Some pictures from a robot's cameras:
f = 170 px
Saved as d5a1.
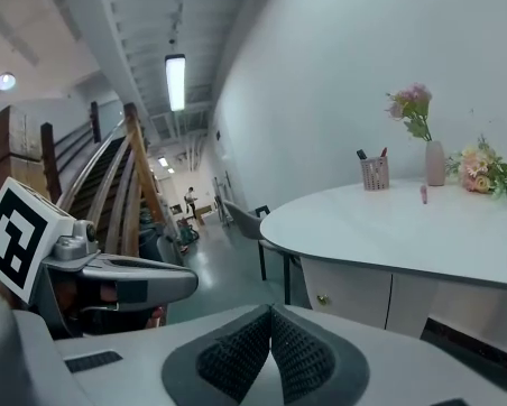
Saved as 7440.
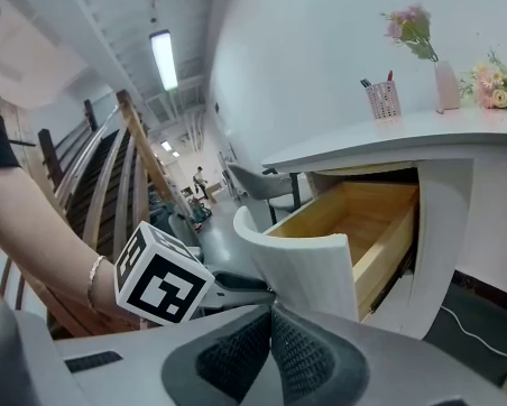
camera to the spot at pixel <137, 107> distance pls Around 8.6 feet.
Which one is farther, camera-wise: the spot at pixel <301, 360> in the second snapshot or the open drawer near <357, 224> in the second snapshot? The open drawer near <357, 224> in the second snapshot.
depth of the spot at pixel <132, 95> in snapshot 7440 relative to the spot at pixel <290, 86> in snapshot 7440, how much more Around 4.1 feet.
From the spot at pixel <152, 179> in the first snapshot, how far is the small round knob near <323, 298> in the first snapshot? Around 8.8 feet.
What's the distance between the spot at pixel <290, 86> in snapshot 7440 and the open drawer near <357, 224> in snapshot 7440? Around 3.5 feet.
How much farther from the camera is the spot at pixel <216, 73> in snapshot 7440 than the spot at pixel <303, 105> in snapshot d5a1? 4.0 feet.
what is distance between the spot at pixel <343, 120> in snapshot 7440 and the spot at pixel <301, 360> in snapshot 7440 Around 3.2 feet.
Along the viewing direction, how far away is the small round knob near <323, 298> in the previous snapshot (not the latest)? Around 1.1 feet.
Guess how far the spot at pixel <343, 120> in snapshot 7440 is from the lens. Around 2.6 feet.
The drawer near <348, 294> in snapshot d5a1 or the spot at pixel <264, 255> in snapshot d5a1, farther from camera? The spot at pixel <264, 255> in snapshot d5a1.
